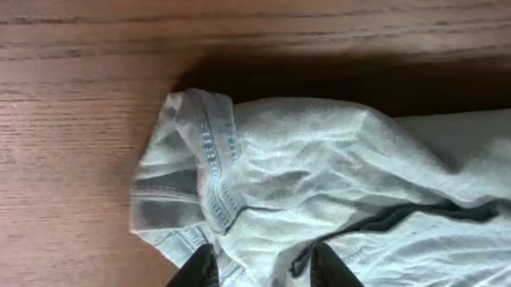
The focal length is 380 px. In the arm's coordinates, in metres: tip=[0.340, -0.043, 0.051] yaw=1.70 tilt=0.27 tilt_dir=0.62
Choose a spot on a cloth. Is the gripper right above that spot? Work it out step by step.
Cloth: at (472, 205)
Where the gripper would land: (249, 150)
Offset right in the image ≈ 0.089 m
Offset up in the image ≈ -0.034 m
Image right, in the arm's axes = (cos(yaw), sin(yaw)) = (cos(1.70), sin(1.70)) = (-0.129, 0.992)
Image up, in the arm's axes = (-sin(yaw), cos(yaw)) = (-0.992, -0.129)
Move = offset right × image right + offset up × image up = 0.089 × (-0.129, 0.992) + (-0.034) × (-0.992, -0.129) = (0.022, 0.093) m
New position = tip + move = (0.340, -0.043) + (0.022, 0.093) = (0.362, 0.050) m
Distance to move = √(0.022² + 0.093²) = 0.096 m
Lined up (within 0.02 m)? 0.096 ≥ 0.02, so no
